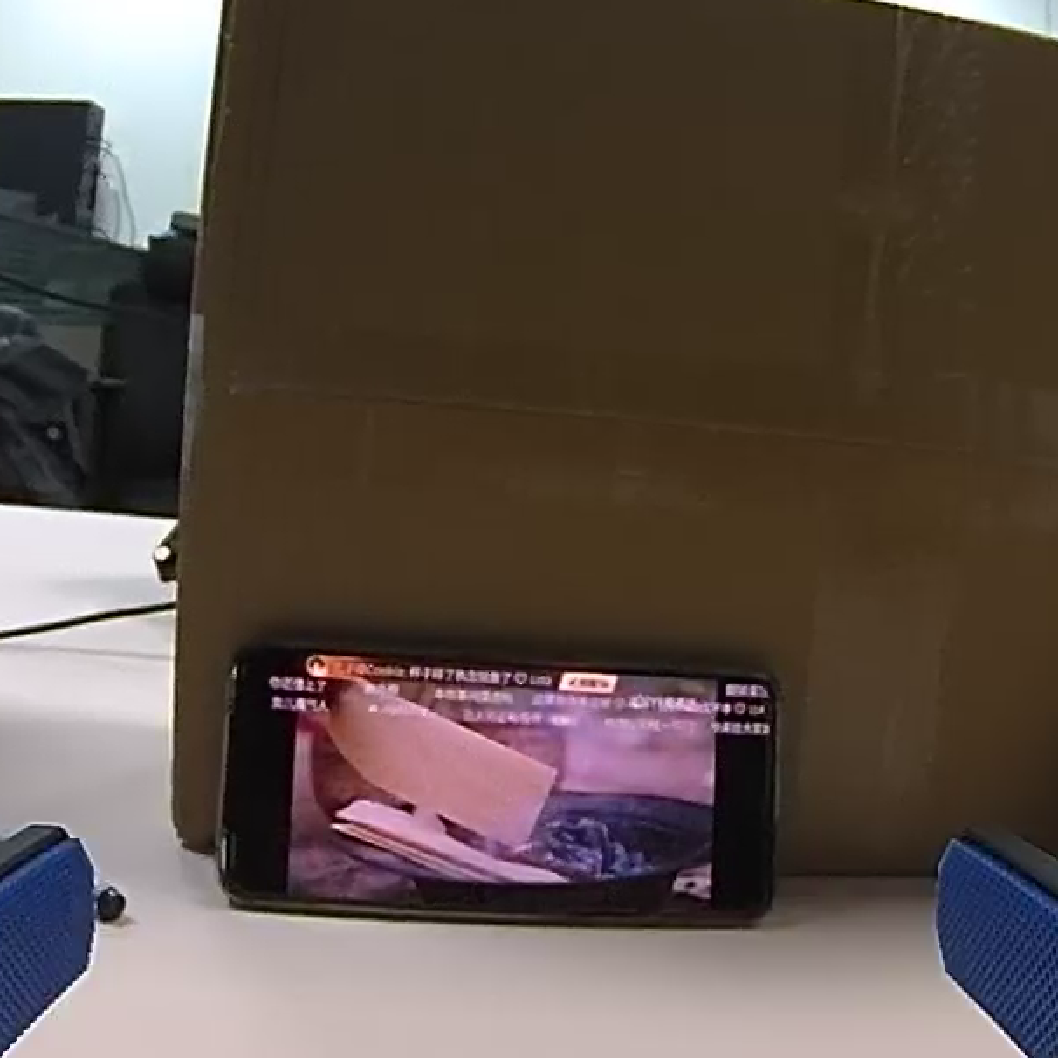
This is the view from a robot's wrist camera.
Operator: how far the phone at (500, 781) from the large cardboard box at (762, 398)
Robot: About 0.138 m apart.
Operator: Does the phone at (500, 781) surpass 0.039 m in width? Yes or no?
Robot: Yes
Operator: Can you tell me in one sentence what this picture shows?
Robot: A phone playing a video is propped on its side against a big cardboard box on a white table, with my blue gripper fingers at the lower edges.
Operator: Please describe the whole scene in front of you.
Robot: A large brown cardboard box stands on a pale tabletop and fills most of my view, with a black phone leaning sideways against its base. The phone's screen shows a video with overlaid text, and my two blue gripper fingers show at the bottom corners. Off to the left there is a dark cable on the table and some dark equipment in the background.
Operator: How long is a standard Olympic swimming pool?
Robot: An Olympic swimming pool is 50 metres long.
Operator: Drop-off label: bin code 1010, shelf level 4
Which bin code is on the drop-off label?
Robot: The bin code is 1010.
